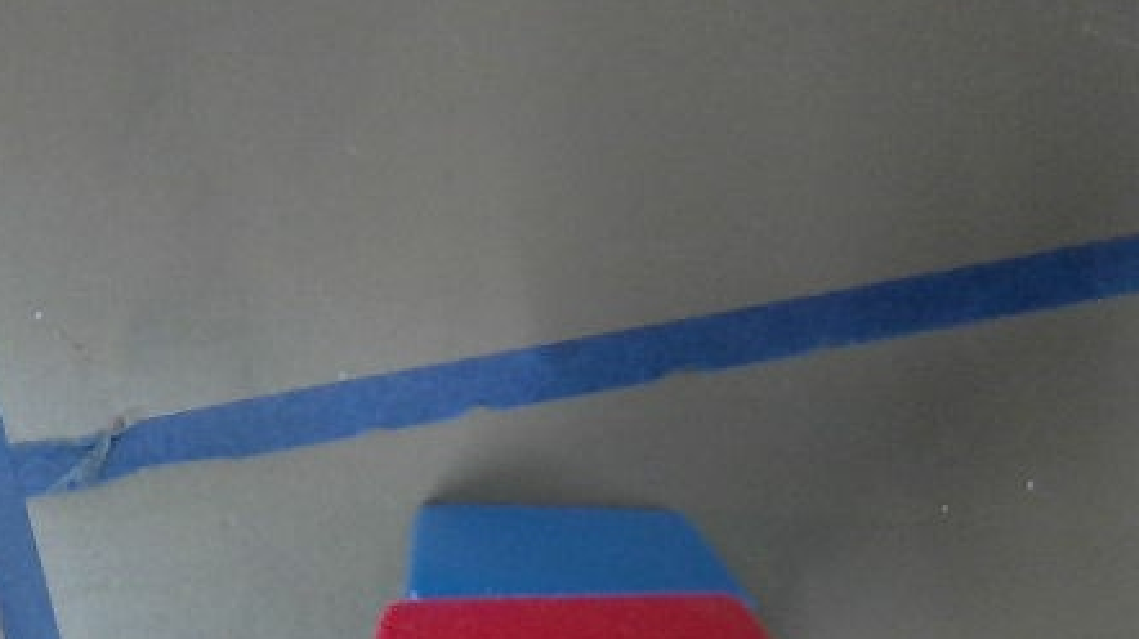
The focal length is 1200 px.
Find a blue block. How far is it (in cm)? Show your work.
Position in the image: (470, 552)
Endpoints: (411, 552), (715, 554)
Span in the image = √((715 - 411)² + (554 - 552)²) = 304 px
True span ≈ 4.9 cm
Depth = focal length · true span / span in the image = 1200 · 4.9 / 304 = 19.3 cm
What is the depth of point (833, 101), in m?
0.201
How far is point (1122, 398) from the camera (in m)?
0.213
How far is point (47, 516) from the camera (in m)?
0.213
